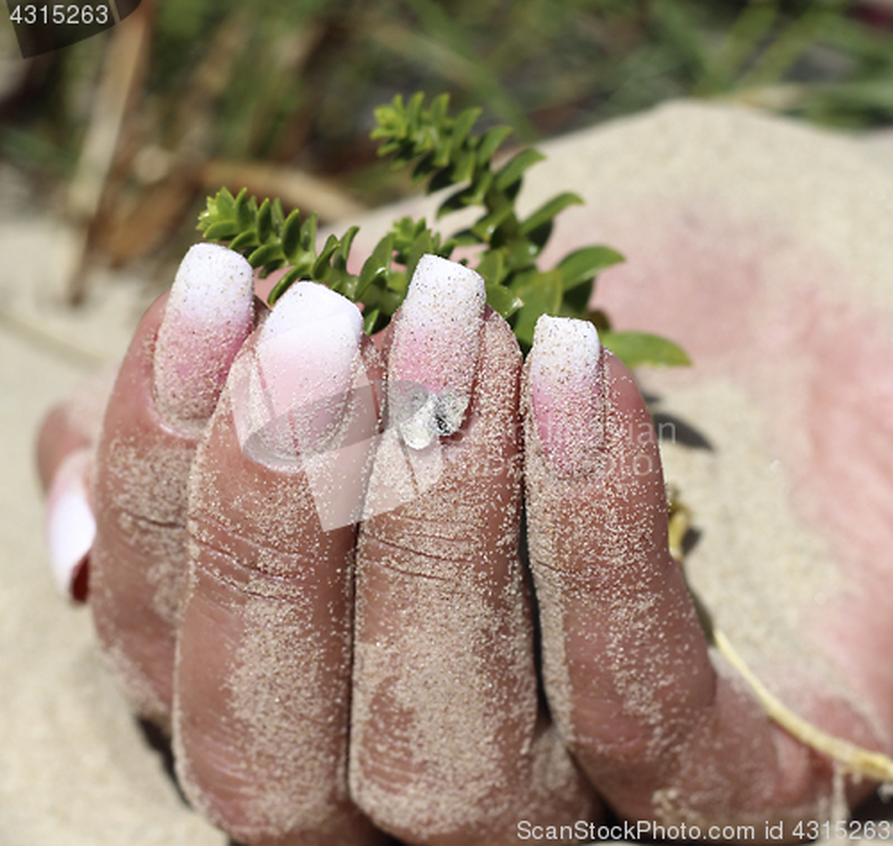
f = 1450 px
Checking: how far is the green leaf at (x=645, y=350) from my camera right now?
14.4 cm
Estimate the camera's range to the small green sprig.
12.9 cm
